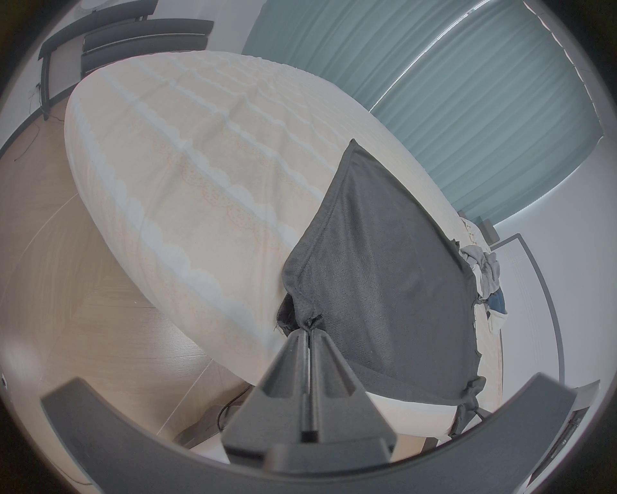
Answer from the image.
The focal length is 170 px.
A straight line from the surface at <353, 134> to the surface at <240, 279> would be 46.0 cm long.
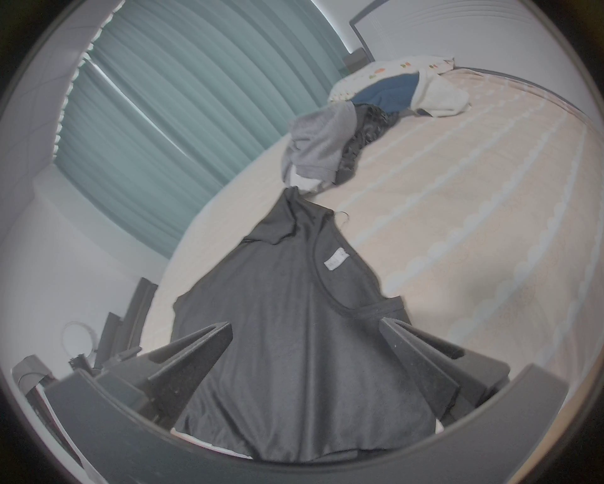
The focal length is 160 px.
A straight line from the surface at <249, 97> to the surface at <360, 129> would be 131.9 cm long.
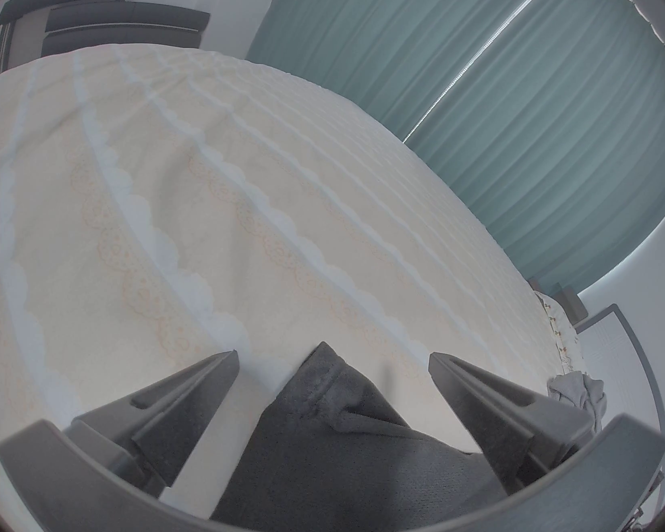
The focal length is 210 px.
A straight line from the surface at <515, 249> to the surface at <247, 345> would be 170.3 cm long.
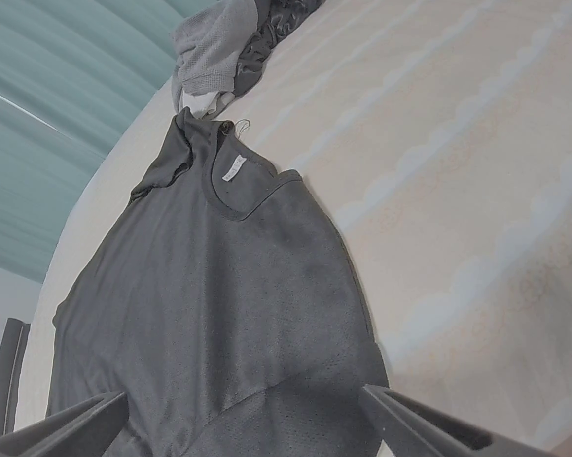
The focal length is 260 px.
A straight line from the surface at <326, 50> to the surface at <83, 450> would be 39.2 cm long.
